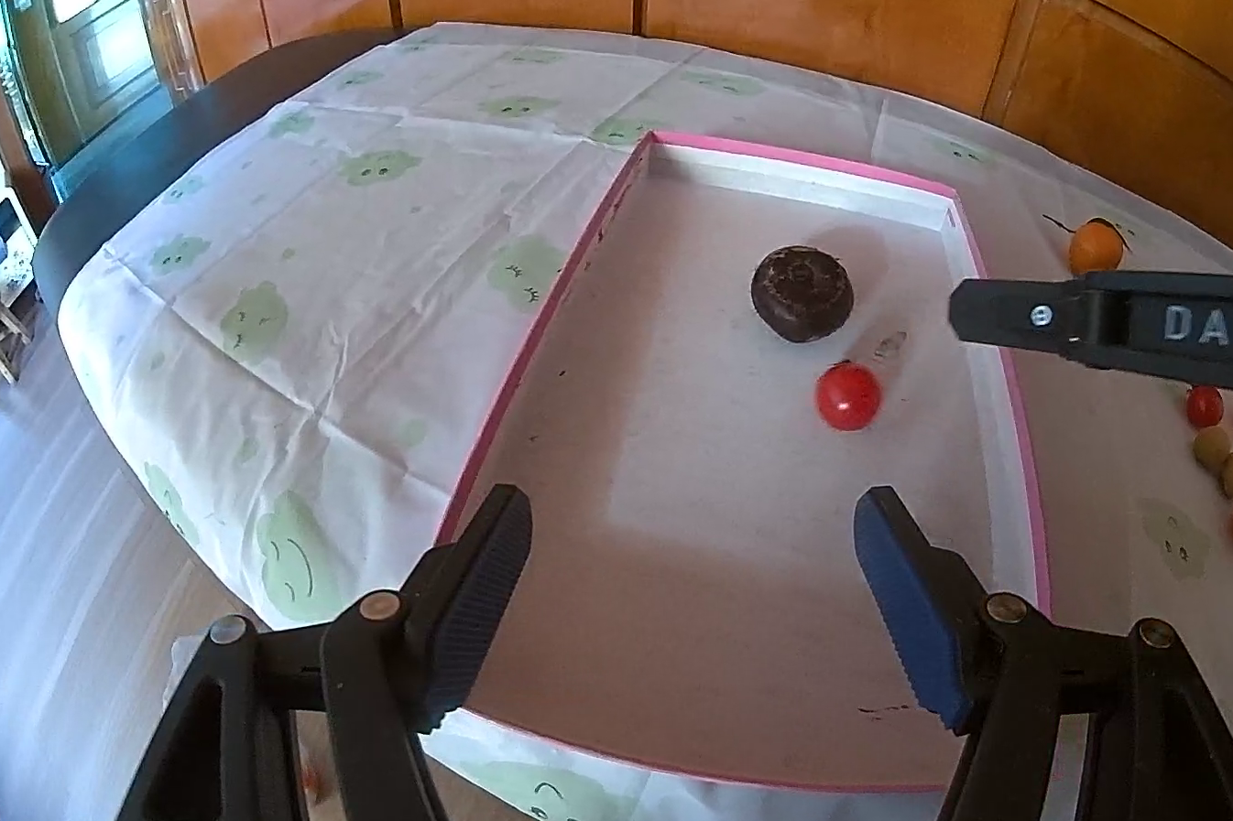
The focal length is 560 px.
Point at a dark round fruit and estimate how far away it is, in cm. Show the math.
Position in the image: (799, 287)
Endpoints: (779, 249), (823, 336)
Size in pixels = √((823 - 779)² + (336 - 249)²) = 97 px
True size ≈ 4.3 cm
Distance from the camera = focal length · true size / size in pixels = 560 · 4.3 / 97 = 24.8 cm
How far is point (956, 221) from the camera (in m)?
0.283
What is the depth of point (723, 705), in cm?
14.3
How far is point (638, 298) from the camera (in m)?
0.255
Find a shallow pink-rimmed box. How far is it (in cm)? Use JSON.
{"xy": [692, 622], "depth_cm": 16.1}
